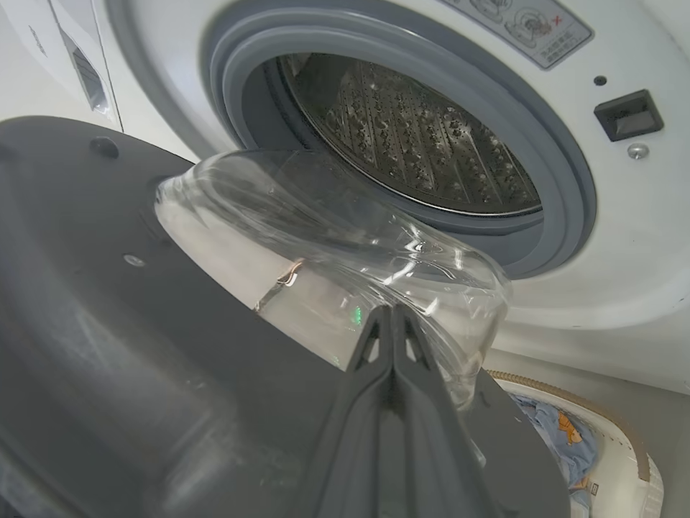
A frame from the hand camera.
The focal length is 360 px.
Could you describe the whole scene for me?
A white front-loading washing machine stands with its door open, showing a perforated metal drum inside. The clear bulging window of the dark grey door is in front of the opening, with the tips of a grey gripper near it. At the lower right is a pale basket holding some blue and orange fabric.
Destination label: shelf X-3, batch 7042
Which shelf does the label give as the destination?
Shelf X-3
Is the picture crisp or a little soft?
A little soft and hazy.
Which of pixel x=550, y=316 or the washer located at x=669, y=237 is the shorter distance from the camera?
The washer located at x=669, y=237
Depth reading at pixel x=594, y=336?
33.2 centimetres
Does pixel x=543, y=144 or pixel x=608, y=302 sit farther from the camera?
Pixel x=608, y=302
Can you tell me whether pixel x=568, y=139 or pixel x=527, y=284 is closer to the camera?
Pixel x=568, y=139
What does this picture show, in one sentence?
A grey gripper is near the open door of a white front-loading washing machine, with a laundry basket partly visible beside it.
